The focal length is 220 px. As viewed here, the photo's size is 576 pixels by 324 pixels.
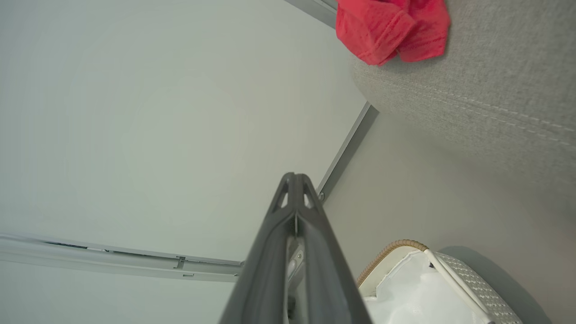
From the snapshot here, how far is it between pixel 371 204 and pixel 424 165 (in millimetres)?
202

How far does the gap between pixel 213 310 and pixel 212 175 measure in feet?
1.621

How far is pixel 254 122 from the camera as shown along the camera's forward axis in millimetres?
670

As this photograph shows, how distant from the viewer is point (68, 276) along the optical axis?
67.4cm

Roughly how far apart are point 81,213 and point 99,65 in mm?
497

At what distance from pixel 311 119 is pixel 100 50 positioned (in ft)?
1.879

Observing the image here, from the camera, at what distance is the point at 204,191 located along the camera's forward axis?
0.762 m

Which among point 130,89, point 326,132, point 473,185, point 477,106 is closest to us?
point 477,106

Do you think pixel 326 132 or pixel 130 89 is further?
pixel 326 132

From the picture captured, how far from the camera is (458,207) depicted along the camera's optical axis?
470 millimetres

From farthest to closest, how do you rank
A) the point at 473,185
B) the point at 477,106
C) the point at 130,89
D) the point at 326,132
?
the point at 326,132 → the point at 130,89 → the point at 473,185 → the point at 477,106

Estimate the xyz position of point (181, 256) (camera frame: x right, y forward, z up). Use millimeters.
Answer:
(-443, 891, -319)

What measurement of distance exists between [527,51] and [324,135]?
596 mm

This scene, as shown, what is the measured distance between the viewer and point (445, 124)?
0.214 m

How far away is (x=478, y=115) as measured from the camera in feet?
0.567

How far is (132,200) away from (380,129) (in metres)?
0.886

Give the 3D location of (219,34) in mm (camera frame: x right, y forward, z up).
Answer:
(-176, 545, 363)

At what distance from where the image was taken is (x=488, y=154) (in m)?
0.179

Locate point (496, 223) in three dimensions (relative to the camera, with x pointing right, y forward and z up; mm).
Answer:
(390, 399, -84)

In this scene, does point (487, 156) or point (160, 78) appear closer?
point (487, 156)

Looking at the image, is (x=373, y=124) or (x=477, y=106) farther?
(x=373, y=124)

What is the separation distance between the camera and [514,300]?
0.342 metres

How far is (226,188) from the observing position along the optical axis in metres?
0.771
